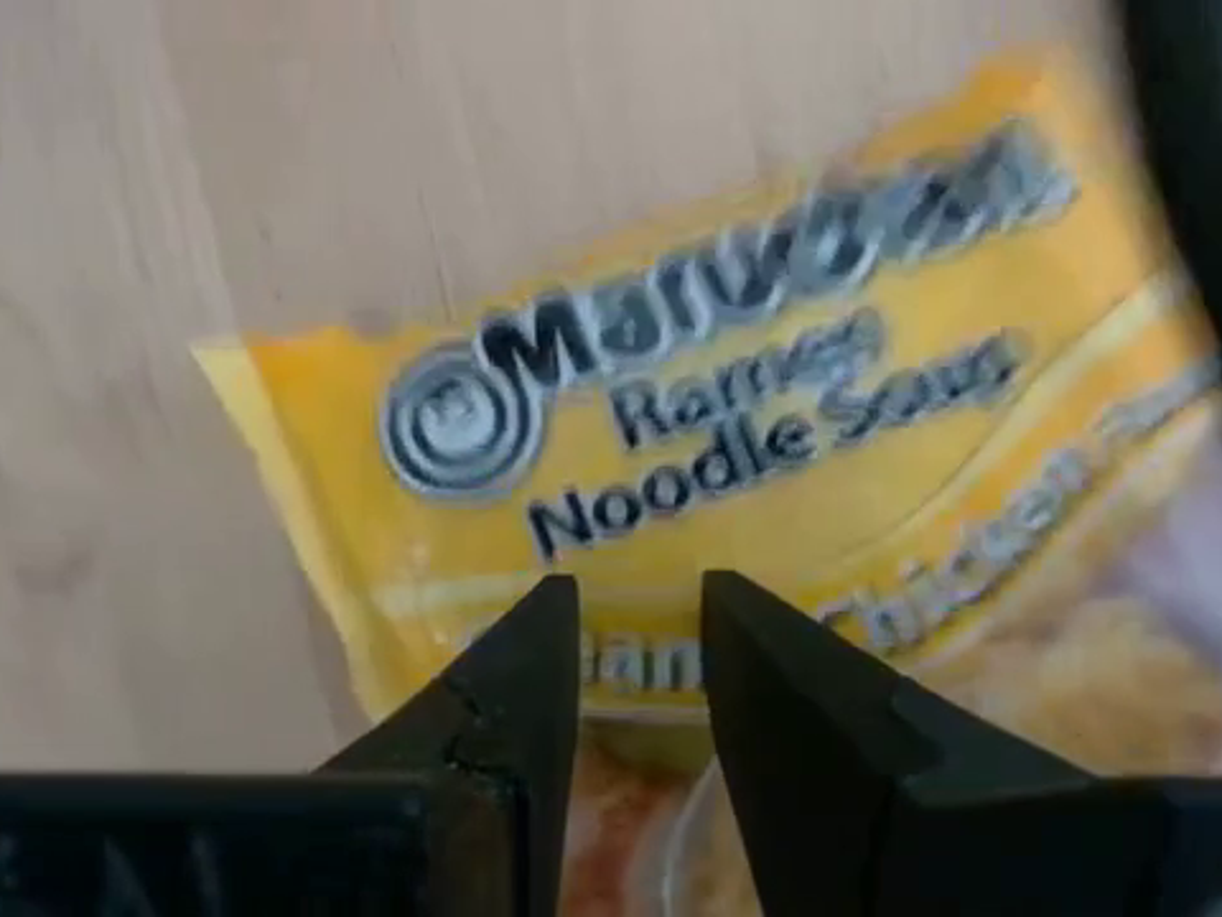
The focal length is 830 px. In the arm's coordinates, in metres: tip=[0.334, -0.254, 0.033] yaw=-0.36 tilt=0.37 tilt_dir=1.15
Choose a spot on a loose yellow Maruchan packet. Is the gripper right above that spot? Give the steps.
Loose yellow Maruchan packet: at (759, 485)
Where the gripper would land: (633, 605)
Error right in the picture ≈ 0.017 m
Error up in the picture ≈ 0.016 m
Picture right, in the arm's axes = (cos(yaw), sin(yaw)) = (cos(-0.36), sin(-0.36)) = (0.936, -0.352)
Picture up, in the arm's axes = (-sin(yaw), cos(yaw)) = (0.352, 0.936)
Move = error right * picture right + error up * picture up = 0.017 * (0.936, -0.352) + 0.016 * (0.352, 0.936) = (0.022, 0.009) m
New position = tip + move = (0.334, -0.254) + (0.022, 0.009) = (0.356, -0.245) m
Length of the move = sqrt(0.022^2 + 0.009^2) = 0.024 m
Lined up (within 0.02 m)? 0.024 >= 0.02, so no
